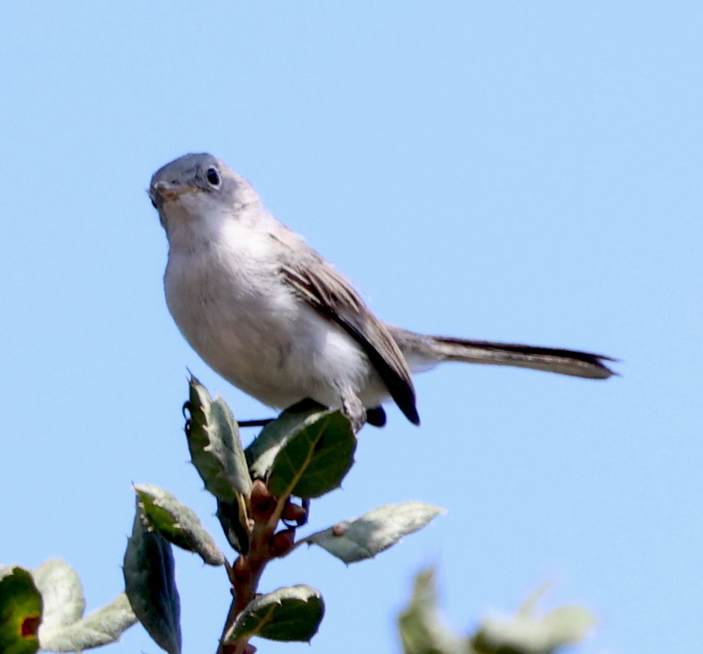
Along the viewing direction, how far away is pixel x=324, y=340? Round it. 0.30 m
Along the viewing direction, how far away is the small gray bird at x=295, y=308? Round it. 0.30 m
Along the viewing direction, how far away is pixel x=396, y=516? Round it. 0.18 m
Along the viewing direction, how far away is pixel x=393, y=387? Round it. 0.32 m
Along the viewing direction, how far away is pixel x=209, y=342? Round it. 0.29 m
